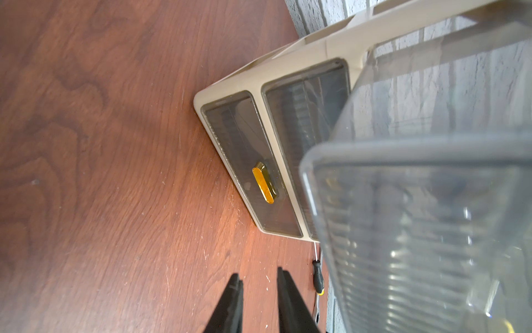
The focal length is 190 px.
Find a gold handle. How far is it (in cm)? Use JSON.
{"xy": [261, 174], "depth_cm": 19.7}
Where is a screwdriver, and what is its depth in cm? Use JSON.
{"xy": [318, 278], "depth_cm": 49.6}
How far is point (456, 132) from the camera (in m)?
0.047
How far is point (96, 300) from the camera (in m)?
0.130
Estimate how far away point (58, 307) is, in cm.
11.5
